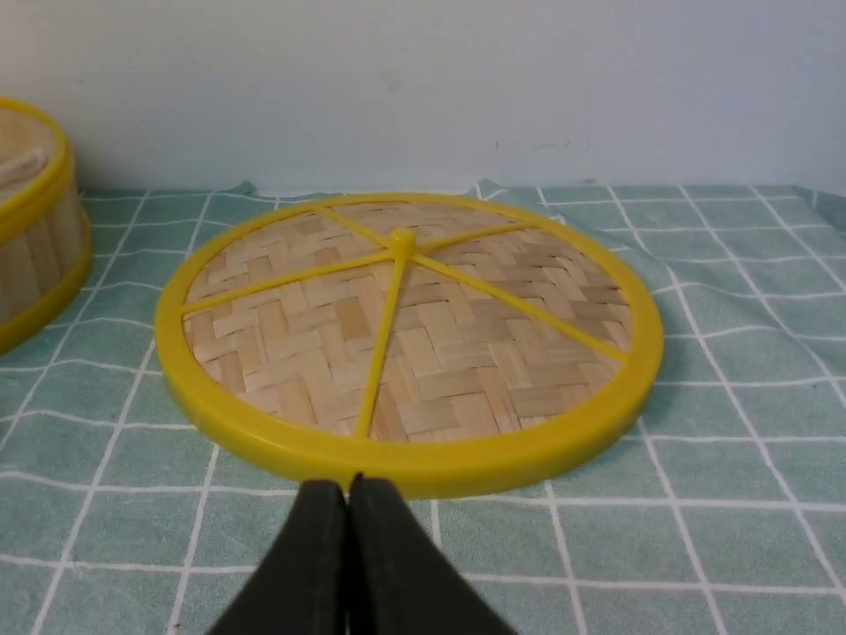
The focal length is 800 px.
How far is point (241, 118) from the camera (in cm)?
56.4
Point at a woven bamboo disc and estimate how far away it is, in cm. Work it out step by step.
Location: (419, 336)
Opposite edges: (159, 345), (661, 345)
Apparent span = 661 - 159 = 502 px
True span ≈ 24.0 cm
Distance from the camera = focal length × true span / apparent span = 800 × 24.0 / 502 = 38.2 cm
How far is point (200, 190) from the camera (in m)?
0.594
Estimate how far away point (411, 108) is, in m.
0.551
